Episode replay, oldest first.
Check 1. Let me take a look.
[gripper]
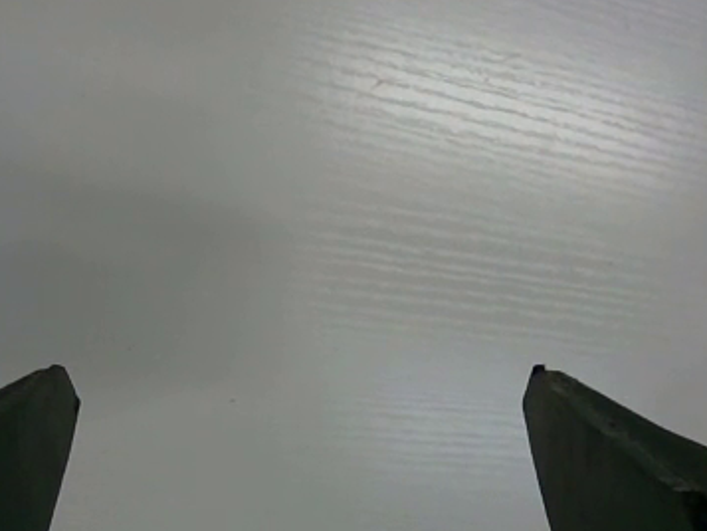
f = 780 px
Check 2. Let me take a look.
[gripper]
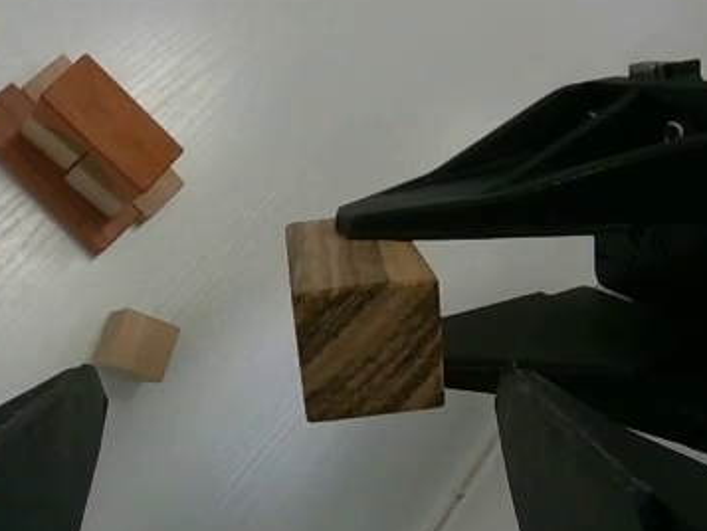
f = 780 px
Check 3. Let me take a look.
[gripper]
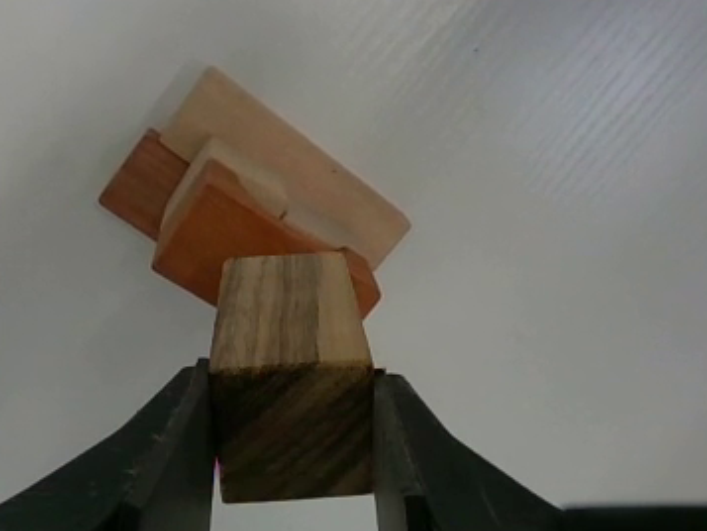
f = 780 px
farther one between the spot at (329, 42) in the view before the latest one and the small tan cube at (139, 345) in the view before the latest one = spot at (329, 42) in the view before the latest one
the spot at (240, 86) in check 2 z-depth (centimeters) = 45.5
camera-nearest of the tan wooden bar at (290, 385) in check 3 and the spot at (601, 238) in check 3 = tan wooden bar at (290, 385) in check 3
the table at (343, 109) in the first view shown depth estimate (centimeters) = 25.5
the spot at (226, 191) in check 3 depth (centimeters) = 21.0
